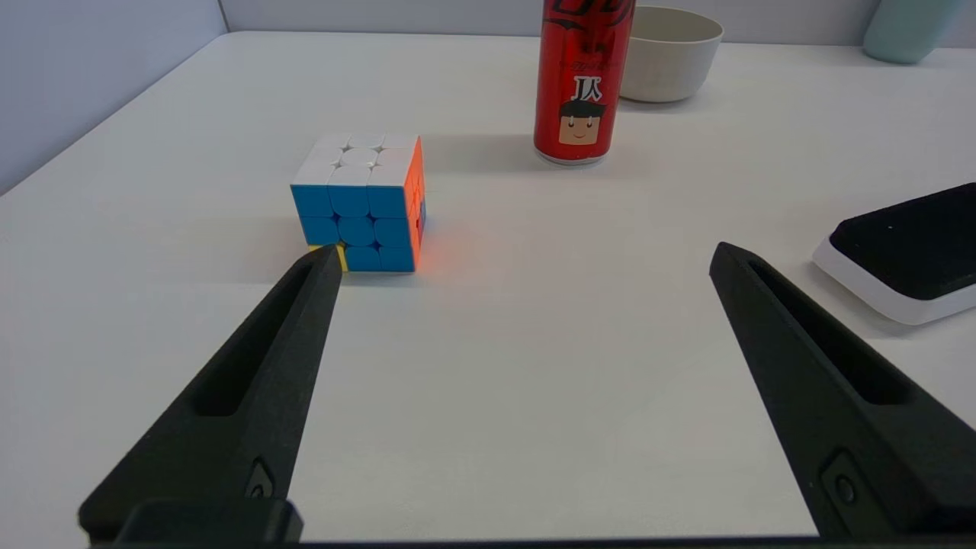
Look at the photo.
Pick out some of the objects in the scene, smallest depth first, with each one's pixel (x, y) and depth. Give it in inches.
black and white eraser: [913, 261]; 9.3 in
rubik's cube: [361, 194]; 9.4 in
red soda can: [584, 43]; 11.9 in
white bowl: [671, 52]; 15.6 in

